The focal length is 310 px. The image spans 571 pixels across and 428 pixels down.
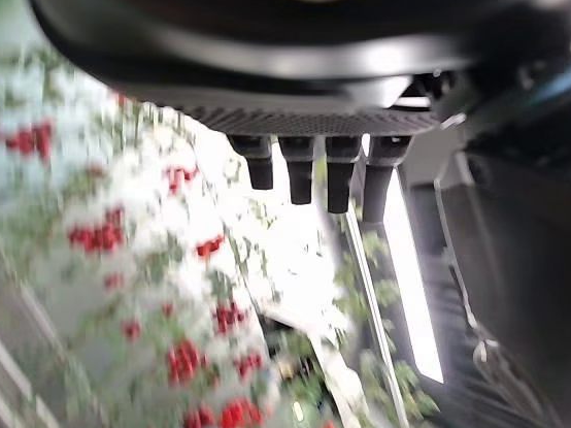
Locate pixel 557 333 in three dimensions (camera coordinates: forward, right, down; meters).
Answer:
(0.073, 0.071, 0.031)

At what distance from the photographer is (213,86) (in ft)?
0.206

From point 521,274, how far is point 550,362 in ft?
0.110

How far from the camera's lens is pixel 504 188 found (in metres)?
0.062

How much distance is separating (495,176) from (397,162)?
71 millimetres

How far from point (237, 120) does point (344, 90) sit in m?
0.029

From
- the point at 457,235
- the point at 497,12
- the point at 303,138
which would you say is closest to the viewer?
the point at 497,12

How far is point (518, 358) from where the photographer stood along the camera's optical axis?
3.34 inches

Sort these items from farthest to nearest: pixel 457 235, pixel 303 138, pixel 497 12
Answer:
pixel 303 138
pixel 457 235
pixel 497 12

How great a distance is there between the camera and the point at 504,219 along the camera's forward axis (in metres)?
0.065

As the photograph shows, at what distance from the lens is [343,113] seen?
71mm

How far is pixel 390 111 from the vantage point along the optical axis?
6.9 centimetres

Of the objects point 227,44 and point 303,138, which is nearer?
point 227,44

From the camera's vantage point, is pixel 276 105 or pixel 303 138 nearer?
pixel 276 105

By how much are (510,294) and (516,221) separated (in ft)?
0.077

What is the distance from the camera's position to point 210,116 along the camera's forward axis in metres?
0.077

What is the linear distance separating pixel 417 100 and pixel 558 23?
0.97 inches

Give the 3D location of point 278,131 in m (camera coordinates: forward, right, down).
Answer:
(0.090, -0.002, -0.023)

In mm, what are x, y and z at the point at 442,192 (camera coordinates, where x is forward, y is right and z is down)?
(78, 41, -6)

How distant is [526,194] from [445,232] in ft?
0.084

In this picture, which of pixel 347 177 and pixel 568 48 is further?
pixel 347 177

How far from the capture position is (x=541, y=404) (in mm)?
86

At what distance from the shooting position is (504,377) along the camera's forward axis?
8.7cm
